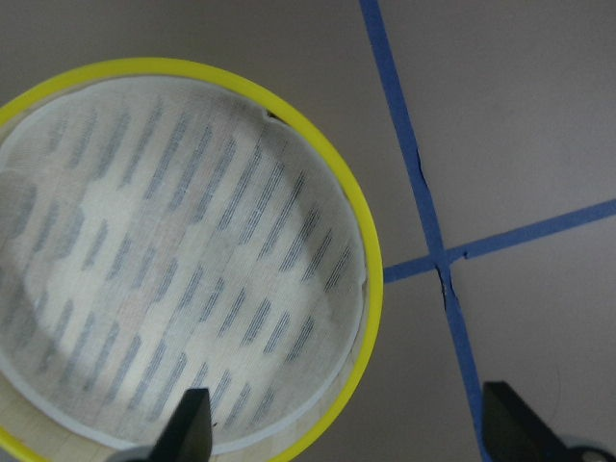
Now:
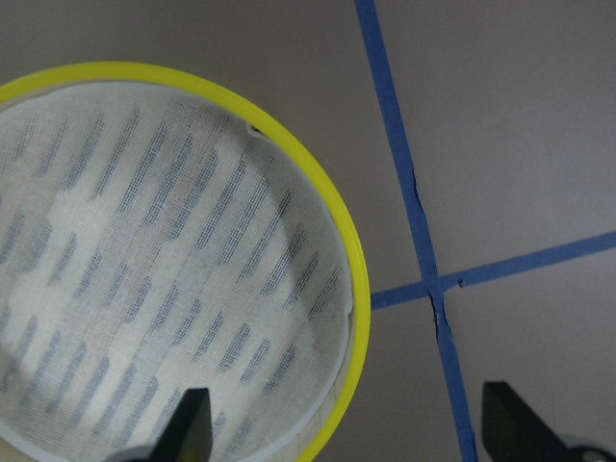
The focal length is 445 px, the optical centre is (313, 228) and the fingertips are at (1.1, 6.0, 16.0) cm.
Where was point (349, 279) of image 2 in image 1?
[362, 252]
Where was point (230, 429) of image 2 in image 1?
[255, 400]
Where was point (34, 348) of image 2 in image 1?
[71, 330]
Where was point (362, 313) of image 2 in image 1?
[375, 284]
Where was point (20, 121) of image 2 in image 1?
[54, 117]
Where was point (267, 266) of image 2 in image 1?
[284, 243]
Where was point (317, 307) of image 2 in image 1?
[332, 281]
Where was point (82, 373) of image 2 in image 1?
[116, 352]
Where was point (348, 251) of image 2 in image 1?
[361, 226]
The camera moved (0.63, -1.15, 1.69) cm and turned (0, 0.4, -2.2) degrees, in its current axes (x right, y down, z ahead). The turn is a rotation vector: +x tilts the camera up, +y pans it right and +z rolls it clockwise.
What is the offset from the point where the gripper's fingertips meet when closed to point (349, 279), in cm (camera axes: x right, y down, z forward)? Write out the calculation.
Same point in image 1: (362, 252)
Lens distortion: small
Without the rotation = (362, 252) rotated by (0, -0.4, 2.2) degrees = (358, 254)
Disparity in y = 254 - 279 = -25 px
Pixels from centre = 254 - 228 = 26 px
Depth = (focal length * move down - pixels from centre * move ahead) / disparity = (445 * (-1.15) - 26 * 1.69) / (-25) = (-511.75 - 43.94) / (-25) = -555.69 / (-25) = 22.2 cm
Right of the camera = (x - centre x) * depth / focal length = (349 - 313) * 22.2 / 445 = 1.8 cm
Down from the camera = (y - centre y) * depth / focal length = (279 - 228) * 22.2 / 445 = 2.5 cm
From the fingertips = (right, down, depth) - fingertips = (1.8, 2.5, 22.2) - (1.1, 6.0, 16.0) = (0.7, -3.5, 6.2) cm
Is that point where the fingertips would close? no
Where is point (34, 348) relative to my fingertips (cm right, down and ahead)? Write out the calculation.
Same point in image 1: (71, 330)
Lens distortion: small
Without the rotation = (71, 330) rotated by (0, -0.4, 2.2) degrees = (63, 321)
Disparity in x = 63 - 34 = 29 px
Pixels from centre = 63 - 313 = -250 px
Depth = (focal length * move right - pixels from centre * move ahead) / disparity = (445 * 0.63 - (-250) * 1.69) / 29 = (280.35 - (-422.5)) / 29 = 702.85 / 29 = 24.2 cm
Right of the camera = (x - centre x) * depth / focal length = (34 - 313) * 24.2 / 445 = -15.2 cm
Down from the camera = (y - centre y) * depth / focal length = (348 - 228) * 24.2 / 445 = 6.5 cm
From the fingertips = (right, down, depth) - fingertips = (-15.2, 6.5, 24.2) - (1.1, 6.0, 16.0) = (-16.3, 0.5, 8.2) cm
Is that point where the fingertips would close? no
